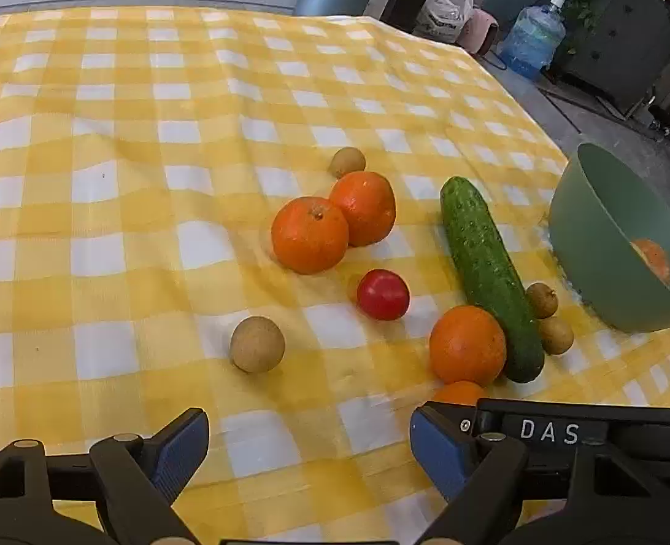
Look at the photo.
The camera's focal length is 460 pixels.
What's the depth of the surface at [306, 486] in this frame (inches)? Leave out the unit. 7.4
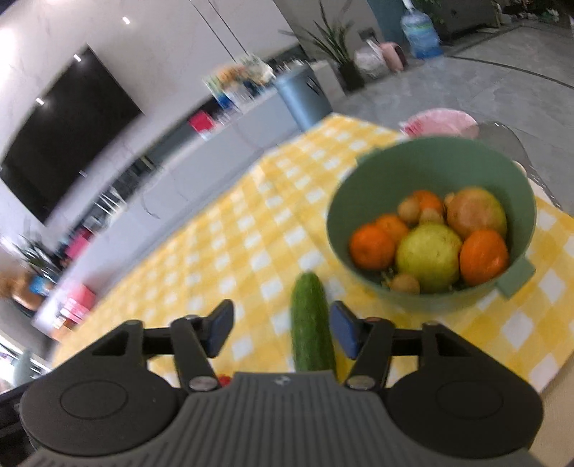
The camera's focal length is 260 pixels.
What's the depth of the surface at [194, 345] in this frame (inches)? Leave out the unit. 2.9
